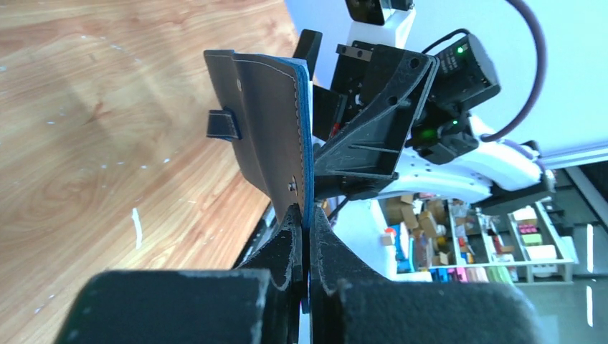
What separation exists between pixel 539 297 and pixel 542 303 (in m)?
0.076

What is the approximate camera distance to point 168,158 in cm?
30.2

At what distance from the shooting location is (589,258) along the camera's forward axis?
3801 millimetres

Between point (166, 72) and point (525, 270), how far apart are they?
4.822 m

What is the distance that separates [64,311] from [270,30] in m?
0.502

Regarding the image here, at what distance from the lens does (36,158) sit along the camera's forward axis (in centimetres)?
20.7

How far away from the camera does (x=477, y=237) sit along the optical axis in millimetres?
4421

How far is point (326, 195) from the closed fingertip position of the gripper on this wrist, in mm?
381

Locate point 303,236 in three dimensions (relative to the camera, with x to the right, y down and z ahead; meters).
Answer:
(-0.002, 0.021, 0.105)

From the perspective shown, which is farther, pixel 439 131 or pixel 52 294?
pixel 439 131

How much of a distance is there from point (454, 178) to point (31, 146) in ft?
1.655

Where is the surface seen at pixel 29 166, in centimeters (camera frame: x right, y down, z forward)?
(-18.5, -0.6, 20.3)

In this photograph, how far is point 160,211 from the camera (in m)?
0.284

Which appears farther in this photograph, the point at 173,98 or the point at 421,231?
the point at 421,231

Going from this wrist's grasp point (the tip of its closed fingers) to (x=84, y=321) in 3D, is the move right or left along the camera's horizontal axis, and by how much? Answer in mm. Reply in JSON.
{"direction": "left", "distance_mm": 21}

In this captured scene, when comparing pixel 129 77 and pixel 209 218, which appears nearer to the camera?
pixel 129 77

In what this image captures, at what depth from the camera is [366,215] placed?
32.58 inches

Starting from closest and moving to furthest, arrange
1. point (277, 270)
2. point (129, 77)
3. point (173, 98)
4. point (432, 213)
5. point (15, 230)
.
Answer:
1. point (277, 270)
2. point (15, 230)
3. point (129, 77)
4. point (173, 98)
5. point (432, 213)

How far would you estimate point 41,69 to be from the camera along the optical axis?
219mm

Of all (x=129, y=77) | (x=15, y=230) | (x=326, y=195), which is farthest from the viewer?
(x=326, y=195)

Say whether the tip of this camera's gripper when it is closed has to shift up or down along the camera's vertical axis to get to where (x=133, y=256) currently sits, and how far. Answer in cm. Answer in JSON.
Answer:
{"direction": "down", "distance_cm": 4.9}

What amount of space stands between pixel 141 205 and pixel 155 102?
0.103 metres

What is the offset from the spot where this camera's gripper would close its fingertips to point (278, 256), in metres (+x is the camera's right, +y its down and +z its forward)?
(-0.007, 0.005, -0.064)

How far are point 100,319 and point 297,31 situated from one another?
753 millimetres

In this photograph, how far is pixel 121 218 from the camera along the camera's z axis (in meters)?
0.250

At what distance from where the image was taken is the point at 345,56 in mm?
301

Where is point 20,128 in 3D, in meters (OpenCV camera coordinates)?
(-0.191, -0.031, 0.202)
